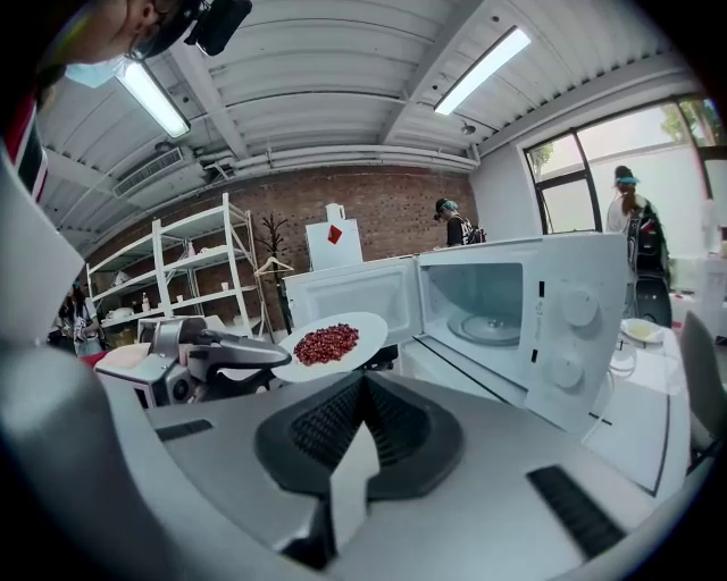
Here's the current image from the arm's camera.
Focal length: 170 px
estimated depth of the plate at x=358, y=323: 22 cm.
